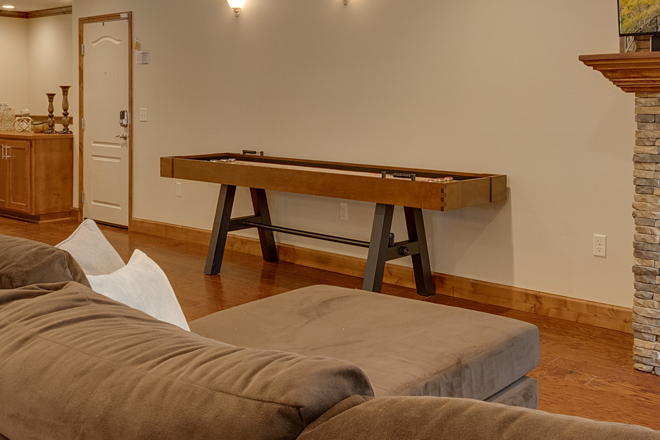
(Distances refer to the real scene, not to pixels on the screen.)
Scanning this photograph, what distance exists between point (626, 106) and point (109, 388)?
10.8ft

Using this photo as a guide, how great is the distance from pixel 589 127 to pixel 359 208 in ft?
5.94

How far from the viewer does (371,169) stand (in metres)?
4.97

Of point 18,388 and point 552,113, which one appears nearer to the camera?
point 18,388

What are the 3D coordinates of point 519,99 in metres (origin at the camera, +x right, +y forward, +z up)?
(1.06, 4.16, 0.67)

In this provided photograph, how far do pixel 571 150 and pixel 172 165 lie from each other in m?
2.94

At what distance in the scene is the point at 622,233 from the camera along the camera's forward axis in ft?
12.4

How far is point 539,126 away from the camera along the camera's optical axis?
409cm

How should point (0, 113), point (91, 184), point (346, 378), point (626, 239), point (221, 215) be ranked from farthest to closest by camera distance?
point (0, 113) → point (91, 184) → point (221, 215) → point (626, 239) → point (346, 378)

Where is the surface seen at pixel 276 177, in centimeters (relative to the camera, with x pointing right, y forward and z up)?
(-30, 486, 28)

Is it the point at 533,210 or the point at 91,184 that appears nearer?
the point at 533,210

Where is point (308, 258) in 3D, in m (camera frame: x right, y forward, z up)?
(-0.12, 5.60, -0.25)

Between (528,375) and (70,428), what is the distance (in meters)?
1.97

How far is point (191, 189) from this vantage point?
6485 millimetres

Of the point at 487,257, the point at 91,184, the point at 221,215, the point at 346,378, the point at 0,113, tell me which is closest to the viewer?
the point at 346,378

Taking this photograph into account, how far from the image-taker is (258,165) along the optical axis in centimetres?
511

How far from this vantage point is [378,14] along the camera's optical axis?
16.0ft

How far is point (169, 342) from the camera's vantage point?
1.04 m

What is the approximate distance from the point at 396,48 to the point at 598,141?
154 cm

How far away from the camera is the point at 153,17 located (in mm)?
6699

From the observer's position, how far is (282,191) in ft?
17.8

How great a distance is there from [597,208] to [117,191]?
4.71 meters

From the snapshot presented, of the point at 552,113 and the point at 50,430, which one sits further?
the point at 552,113
